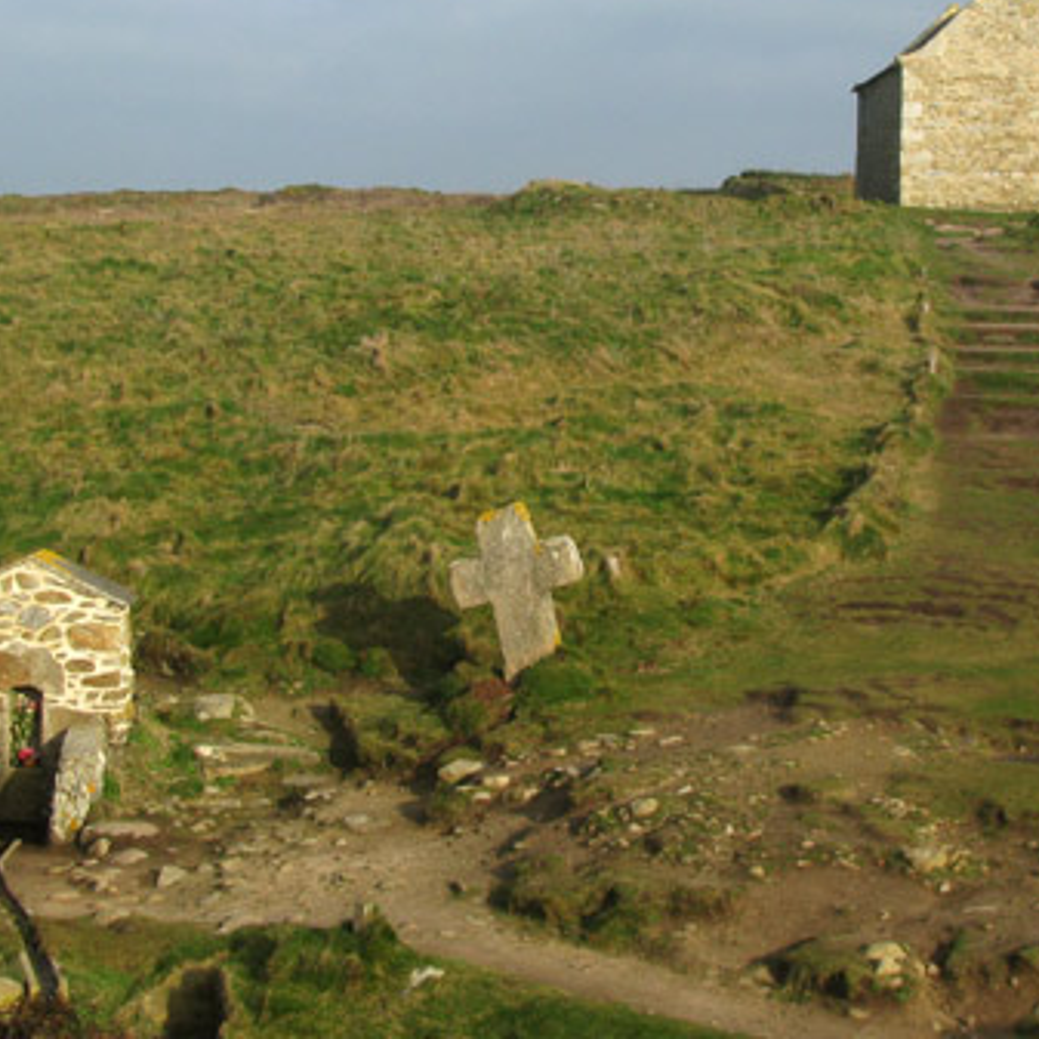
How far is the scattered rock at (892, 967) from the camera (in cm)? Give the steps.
Endpoints: (865, 962), (914, 962)
True span ≈ 27.9 cm
Apparent span = 914 - 865 = 49 px
Focal length ≈ 1550 px
Distance from the camera = focal length * true span / apparent span = 1550 * 27.9 / 49 = 882.6 cm
